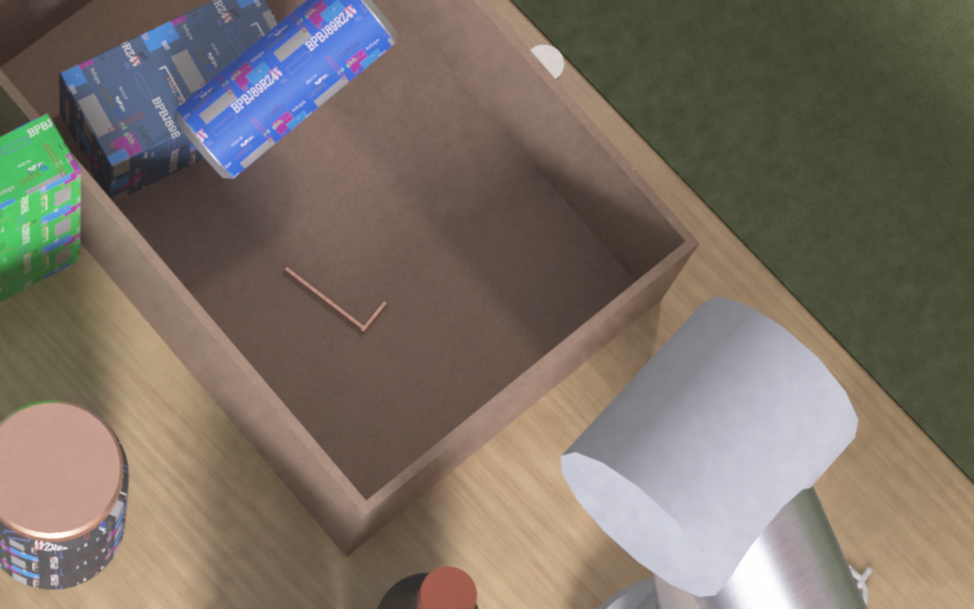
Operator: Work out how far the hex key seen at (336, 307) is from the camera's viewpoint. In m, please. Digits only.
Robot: 1.84
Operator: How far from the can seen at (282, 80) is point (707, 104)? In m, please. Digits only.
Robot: 0.82
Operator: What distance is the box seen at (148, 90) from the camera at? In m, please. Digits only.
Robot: 1.79
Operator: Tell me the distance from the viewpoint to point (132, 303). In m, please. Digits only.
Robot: 1.83
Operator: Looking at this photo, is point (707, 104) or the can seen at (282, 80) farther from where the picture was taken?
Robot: point (707, 104)
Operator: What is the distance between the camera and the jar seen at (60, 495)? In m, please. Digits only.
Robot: 1.65
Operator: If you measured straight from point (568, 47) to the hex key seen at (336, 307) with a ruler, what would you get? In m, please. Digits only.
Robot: 0.86
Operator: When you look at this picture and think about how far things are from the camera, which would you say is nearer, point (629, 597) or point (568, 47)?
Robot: point (629, 597)
